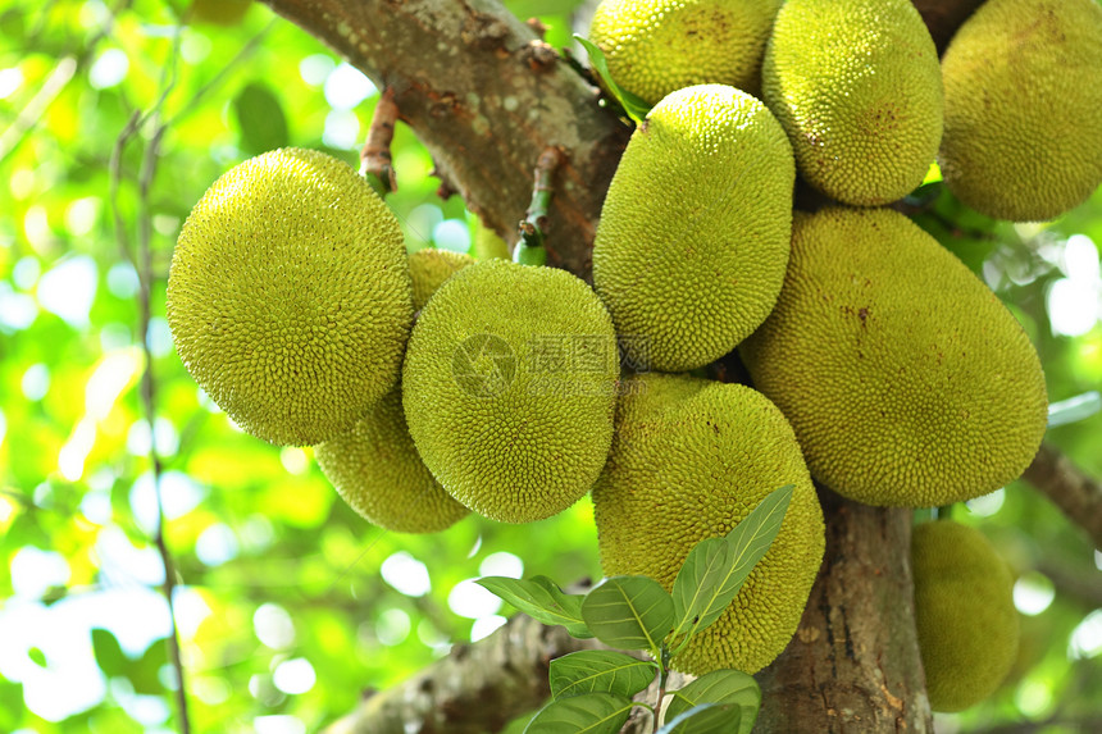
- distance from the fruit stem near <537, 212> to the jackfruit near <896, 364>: 1.3 ft.
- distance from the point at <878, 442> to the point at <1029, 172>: 1.3 ft.
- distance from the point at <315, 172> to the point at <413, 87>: 0.8 ft.
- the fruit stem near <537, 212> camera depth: 4.4 ft.
